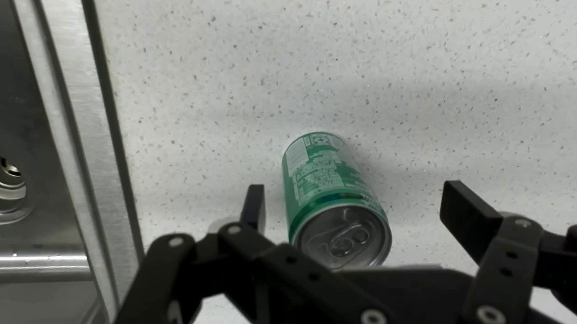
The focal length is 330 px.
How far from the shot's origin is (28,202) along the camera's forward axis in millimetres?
414

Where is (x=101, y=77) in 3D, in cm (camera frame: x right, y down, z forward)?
(-13.1, -5.5, 22.6)

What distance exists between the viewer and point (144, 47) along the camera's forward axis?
0.222 m

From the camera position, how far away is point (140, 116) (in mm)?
242

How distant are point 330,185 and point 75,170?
20.4cm

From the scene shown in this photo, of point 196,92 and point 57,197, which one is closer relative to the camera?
point 196,92

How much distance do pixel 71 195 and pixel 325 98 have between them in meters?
0.219

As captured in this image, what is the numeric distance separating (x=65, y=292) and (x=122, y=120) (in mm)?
301

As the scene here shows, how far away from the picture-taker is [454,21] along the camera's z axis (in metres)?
0.231

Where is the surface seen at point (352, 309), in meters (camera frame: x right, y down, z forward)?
(0.013, 0.033, 0.071)

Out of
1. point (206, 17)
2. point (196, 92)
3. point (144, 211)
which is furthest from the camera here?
point (144, 211)

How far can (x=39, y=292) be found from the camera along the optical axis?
1.338ft

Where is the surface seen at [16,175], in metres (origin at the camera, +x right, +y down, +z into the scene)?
(-0.349, 0.022, 0.417)

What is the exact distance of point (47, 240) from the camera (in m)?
0.423

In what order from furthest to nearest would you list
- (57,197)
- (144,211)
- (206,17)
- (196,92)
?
1. (57,197)
2. (144,211)
3. (196,92)
4. (206,17)

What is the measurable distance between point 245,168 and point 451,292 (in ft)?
0.655

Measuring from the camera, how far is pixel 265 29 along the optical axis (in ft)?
0.731

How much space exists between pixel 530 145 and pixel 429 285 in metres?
0.257

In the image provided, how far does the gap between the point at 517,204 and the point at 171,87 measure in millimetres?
318

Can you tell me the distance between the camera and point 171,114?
0.798 ft

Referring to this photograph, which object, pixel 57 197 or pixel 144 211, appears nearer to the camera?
pixel 144 211

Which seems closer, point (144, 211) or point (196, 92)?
point (196, 92)

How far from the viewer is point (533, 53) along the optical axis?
0.245 m
